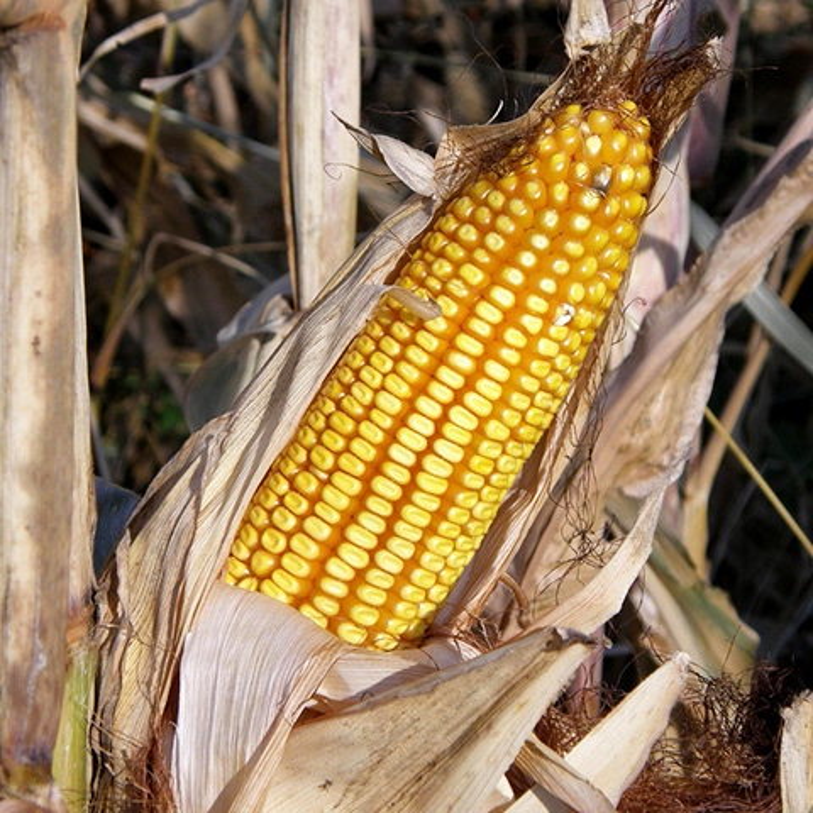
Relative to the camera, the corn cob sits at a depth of 360 mm.
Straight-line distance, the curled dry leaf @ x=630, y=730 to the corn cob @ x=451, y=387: 102 mm.
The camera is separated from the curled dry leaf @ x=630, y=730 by 369 mm.
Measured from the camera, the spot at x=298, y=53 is 461 mm away.
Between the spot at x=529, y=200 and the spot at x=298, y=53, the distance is 145 mm.
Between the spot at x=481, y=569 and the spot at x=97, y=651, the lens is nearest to the spot at x=97, y=651.
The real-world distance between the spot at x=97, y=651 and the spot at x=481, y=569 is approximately 117 mm.
